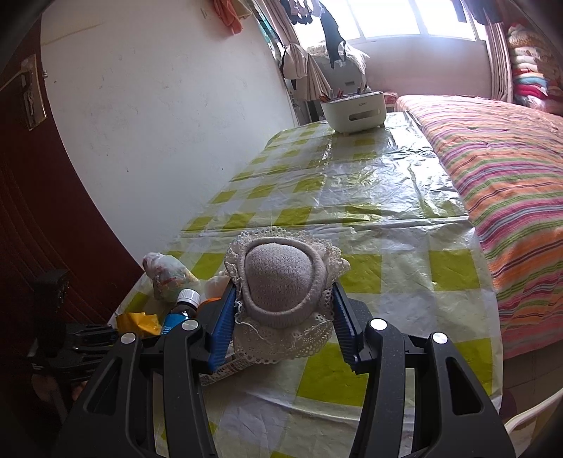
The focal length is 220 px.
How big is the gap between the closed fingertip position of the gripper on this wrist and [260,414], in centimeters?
12.0

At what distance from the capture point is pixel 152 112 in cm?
54.4

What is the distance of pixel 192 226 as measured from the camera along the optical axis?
18.11 inches

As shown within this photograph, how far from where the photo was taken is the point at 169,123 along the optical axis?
61.1cm

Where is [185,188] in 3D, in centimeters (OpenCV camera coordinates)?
(-34.3, -15.0, 70.0)

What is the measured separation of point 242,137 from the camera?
0.972 m

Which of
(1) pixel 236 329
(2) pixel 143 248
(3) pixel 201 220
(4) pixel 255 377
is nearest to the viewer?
(1) pixel 236 329

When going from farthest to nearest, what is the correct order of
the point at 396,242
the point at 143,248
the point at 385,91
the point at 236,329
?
the point at 385,91, the point at 143,248, the point at 396,242, the point at 236,329

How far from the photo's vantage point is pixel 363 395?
123 millimetres

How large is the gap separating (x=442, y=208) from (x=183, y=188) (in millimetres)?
735

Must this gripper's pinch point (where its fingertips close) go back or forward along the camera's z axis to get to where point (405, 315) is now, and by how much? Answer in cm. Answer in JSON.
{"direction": "forward", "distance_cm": 3.4}

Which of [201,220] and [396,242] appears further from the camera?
[201,220]

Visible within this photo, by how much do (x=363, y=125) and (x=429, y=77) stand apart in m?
2.173

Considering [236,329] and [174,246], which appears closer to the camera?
[236,329]

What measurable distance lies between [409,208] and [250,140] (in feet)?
3.052

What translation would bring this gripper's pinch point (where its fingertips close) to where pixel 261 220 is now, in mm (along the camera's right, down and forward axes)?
(-39, -55, 250)

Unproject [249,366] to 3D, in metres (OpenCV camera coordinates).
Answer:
(-0.032, 0.129, 0.174)

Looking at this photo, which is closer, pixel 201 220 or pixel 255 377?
pixel 255 377

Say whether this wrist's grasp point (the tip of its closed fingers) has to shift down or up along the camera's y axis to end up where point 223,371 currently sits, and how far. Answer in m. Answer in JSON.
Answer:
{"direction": "down", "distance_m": 0.087}

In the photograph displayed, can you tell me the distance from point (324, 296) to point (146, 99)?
781 millimetres

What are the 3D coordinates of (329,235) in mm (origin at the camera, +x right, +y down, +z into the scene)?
(62, 7, 287)

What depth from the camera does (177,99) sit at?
2.046ft

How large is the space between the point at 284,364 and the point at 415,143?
533 millimetres

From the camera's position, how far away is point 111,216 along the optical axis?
0.459m

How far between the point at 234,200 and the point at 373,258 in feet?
1.145

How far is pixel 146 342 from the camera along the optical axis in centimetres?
6.7

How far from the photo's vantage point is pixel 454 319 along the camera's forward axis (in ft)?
0.446
